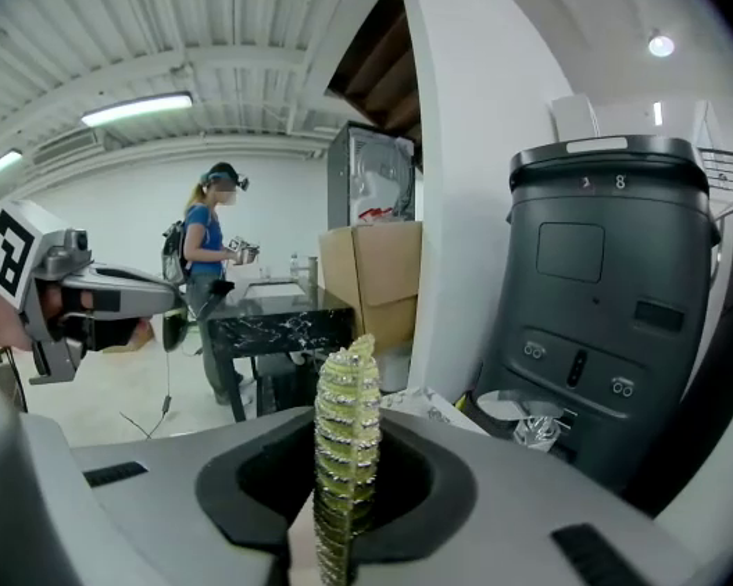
Camera distance of the point at (x=246, y=203)? Answer in inches.
106.7 inches

Compared with the point at (x=201, y=290), is the point at (x=221, y=325) closer to the camera? True or false?
true

Give me the range from the camera to the point at (x=190, y=288). Answer in inches.
41.1 inches

Please report the distance between the lens and the point at (x=435, y=339). Answer in inches.
29.0 inches

I need to know which of the point at (x=175, y=218) and the point at (x=229, y=177) is farther from the camera.
the point at (x=175, y=218)

The point at (x=246, y=203) from the point at (x=175, y=218), distance? Answer in inches.
43.3 inches

